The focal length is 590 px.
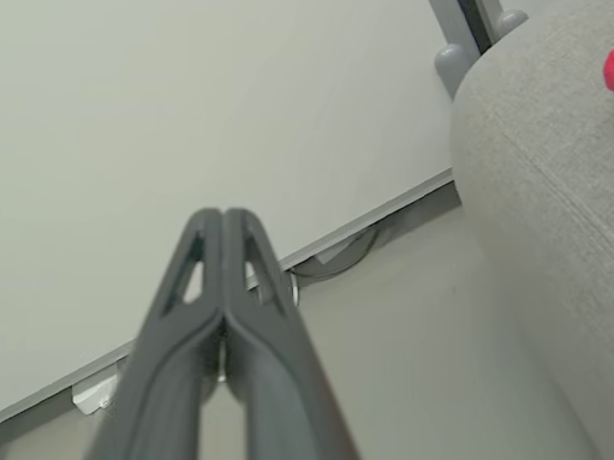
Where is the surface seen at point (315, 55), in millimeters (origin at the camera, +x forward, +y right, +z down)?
(718, 8, -213)

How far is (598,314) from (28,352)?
0.832 metres

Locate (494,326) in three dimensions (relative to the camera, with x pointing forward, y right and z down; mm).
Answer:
(719, 212, 110)

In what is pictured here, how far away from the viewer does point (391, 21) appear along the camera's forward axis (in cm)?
71.3

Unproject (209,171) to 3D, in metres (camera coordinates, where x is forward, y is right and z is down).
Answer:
(0.774, -0.131, -0.078)

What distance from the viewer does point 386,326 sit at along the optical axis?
795 millimetres

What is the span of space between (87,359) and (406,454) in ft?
1.714

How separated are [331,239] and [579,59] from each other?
51.4 cm

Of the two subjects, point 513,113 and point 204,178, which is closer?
point 513,113

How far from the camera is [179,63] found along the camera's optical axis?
691 millimetres

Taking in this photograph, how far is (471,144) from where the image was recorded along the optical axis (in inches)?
17.75

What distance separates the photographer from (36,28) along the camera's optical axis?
63.8 cm

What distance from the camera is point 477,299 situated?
0.760 meters

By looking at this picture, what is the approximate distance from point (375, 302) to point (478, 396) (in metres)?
0.212

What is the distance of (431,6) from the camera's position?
71.3 centimetres

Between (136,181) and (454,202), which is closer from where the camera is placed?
(136,181)

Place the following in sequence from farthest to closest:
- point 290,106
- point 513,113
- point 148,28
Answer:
point 290,106 > point 148,28 > point 513,113

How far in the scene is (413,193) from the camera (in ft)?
2.784

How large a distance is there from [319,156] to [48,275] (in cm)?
42.3

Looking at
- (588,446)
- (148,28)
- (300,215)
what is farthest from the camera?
(300,215)

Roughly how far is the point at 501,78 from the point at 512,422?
0.358 metres

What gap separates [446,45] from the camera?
2.435ft

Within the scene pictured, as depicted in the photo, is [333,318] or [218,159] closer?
[218,159]
